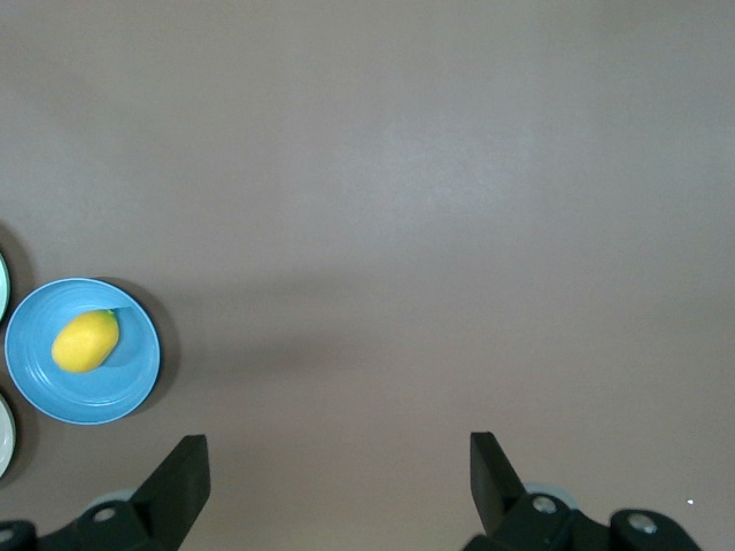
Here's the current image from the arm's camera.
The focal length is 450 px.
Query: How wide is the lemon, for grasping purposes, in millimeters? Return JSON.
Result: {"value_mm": 61}
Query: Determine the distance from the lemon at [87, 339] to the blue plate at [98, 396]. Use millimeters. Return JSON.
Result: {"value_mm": 108}
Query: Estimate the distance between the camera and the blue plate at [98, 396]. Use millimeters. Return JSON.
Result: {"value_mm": 604}
